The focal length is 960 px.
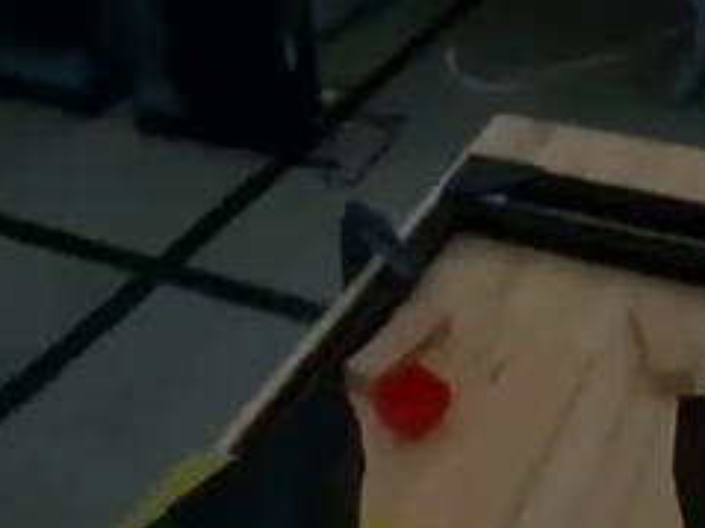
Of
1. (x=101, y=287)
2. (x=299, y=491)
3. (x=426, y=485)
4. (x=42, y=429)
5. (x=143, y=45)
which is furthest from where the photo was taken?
(x=143, y=45)

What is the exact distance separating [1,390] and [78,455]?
26.6cm

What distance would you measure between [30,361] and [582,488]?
1.64 meters

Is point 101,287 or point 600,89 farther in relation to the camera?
point 600,89

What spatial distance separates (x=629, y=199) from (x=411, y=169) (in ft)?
5.85

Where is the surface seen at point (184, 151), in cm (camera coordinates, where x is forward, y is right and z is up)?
(263.2, -44.4, 30.1)

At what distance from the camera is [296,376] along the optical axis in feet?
1.84

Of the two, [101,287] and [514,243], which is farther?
[101,287]

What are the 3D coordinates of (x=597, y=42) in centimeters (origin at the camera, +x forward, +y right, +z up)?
(301.7, 79.1, 71.1)

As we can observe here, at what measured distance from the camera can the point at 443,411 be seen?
1.757 ft

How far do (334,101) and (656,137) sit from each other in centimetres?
92.4

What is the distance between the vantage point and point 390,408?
1.761 feet

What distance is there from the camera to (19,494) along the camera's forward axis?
5.446ft

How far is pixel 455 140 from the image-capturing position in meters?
2.56

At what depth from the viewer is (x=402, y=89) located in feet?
9.34

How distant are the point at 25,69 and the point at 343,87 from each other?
3.079ft

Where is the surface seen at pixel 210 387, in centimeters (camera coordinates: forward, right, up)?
(183.7, -26.2, -23.5)

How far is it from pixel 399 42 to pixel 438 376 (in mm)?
2720

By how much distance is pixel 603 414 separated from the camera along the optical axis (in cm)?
53.5

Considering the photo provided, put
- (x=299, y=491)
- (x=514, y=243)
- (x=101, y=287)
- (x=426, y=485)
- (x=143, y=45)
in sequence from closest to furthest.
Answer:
1. (x=299, y=491)
2. (x=426, y=485)
3. (x=514, y=243)
4. (x=101, y=287)
5. (x=143, y=45)

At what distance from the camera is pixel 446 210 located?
69.3cm

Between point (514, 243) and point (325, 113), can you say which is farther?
point (325, 113)

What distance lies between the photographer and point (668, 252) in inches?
25.01
